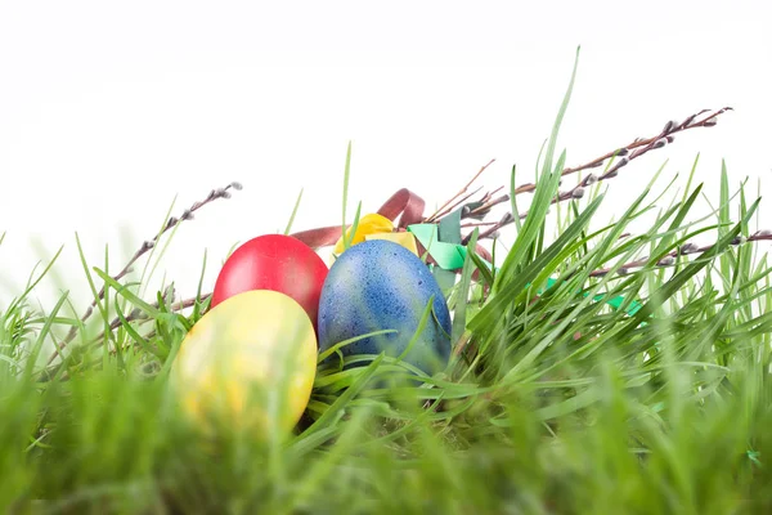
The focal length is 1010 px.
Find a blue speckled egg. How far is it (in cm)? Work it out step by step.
Location: (384, 305)
Edge pixels: (330, 269), (449, 348)
Apparent size = sqrt((449 - 330)^2 + (348 - 269)^2) = 143 px
Physical size: about 5.0 cm
Distance = focal length * physical size / apparent size = 1010 * 5.0 / 143 = 35.3 cm
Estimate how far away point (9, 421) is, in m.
0.230
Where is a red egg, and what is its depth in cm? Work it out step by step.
Location: (274, 271)
Edge pixels: (221, 269), (326, 274)
Apparent size = sqrt((326 - 221)^2 + (274 - 269)^2) = 105 px
Physical size: about 3.9 cm
Distance = focal length * physical size / apparent size = 1010 * 3.9 / 105 = 37.5 cm
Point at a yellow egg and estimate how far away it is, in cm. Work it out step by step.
Location: (248, 363)
Edge pixels: (196, 419), (301, 307)
Apparent size = sqrt((301 - 196)^2 + (419 - 307)^2) = 154 px
Physical size: about 4.6 cm
Distance = focal length * physical size / apparent size = 1010 * 4.6 / 154 = 30.2 cm
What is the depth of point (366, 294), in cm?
35.0
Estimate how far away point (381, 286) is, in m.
0.350
